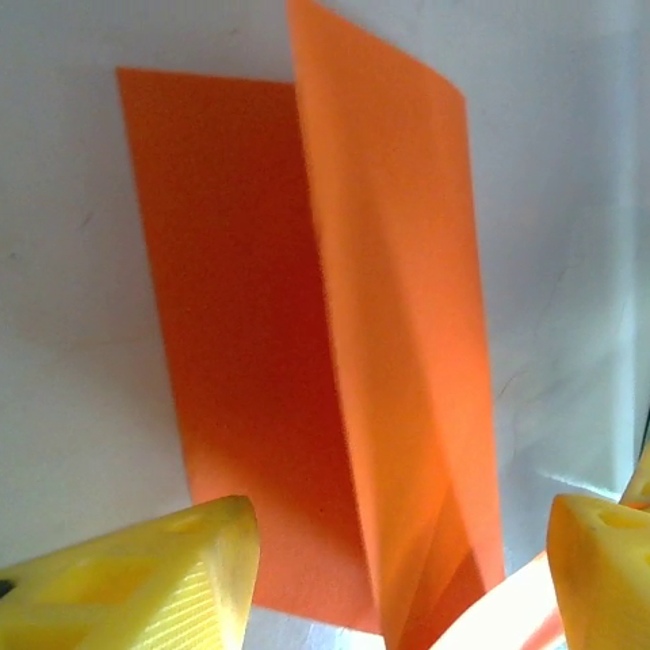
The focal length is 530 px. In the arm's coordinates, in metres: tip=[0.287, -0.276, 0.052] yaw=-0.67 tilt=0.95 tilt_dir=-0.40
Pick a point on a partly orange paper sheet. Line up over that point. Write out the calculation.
Partly orange paper sheet: at (328, 358)
Where the gripper would land: (271, 466)
Error right in the picture ≈ 0.017 m
Error up in the picture ≈ 0.020 m
Picture right, in the arm's axes = (cos(yaw), sin(yaw)) = (cos(-0.67), sin(-0.67)) = (0.784, -0.621)
Picture up, in the arm's axes = (-sin(yaw), cos(yaw)) = (0.621, 0.784)
Move = error right * picture right + error up * picture up = 0.017 * (0.784, -0.621) + 0.020 * (0.621, 0.784) = (0.026, 0.005) m
New position = tip + move = (0.287, -0.276) + (0.026, 0.005) = (0.313, -0.271) m
Length of the move = sqrt(0.026^2 + 0.005^2) = 0.026 m
Lined up already (within 0.02 m)? 0.026 >= 0.02, so no
